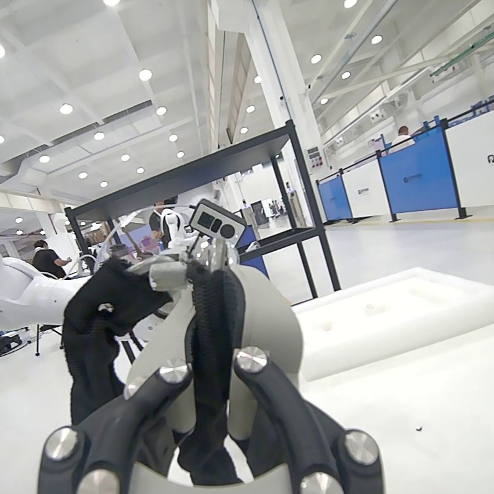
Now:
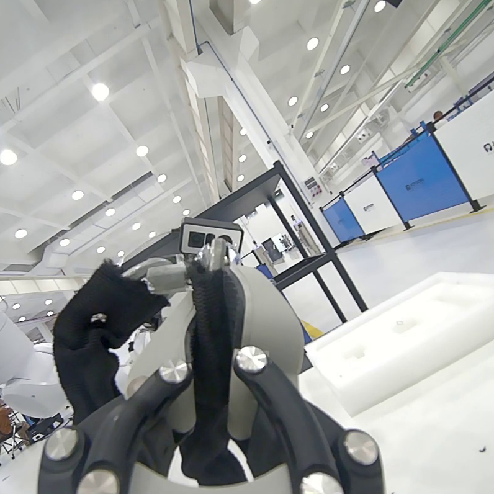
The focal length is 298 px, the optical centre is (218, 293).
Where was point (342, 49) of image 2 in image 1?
[379, 17]
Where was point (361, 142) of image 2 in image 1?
[373, 122]
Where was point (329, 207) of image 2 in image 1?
[325, 182]
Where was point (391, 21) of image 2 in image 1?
[435, 1]
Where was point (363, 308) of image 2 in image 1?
[337, 287]
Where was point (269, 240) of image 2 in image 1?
[259, 203]
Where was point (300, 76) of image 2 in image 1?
[329, 33]
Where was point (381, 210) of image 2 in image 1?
[374, 196]
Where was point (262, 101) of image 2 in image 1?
[285, 51]
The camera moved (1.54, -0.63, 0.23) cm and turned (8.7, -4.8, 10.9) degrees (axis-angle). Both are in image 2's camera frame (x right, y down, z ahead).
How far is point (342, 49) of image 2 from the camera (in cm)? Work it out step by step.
In image 1: (379, 17)
Lens distortion: too large to triangulate
Depth by eye ~ 442.4 cm
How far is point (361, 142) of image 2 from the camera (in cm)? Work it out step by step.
In image 1: (373, 122)
Lens distortion: too large to triangulate
Depth by eye ~ 588.8 cm
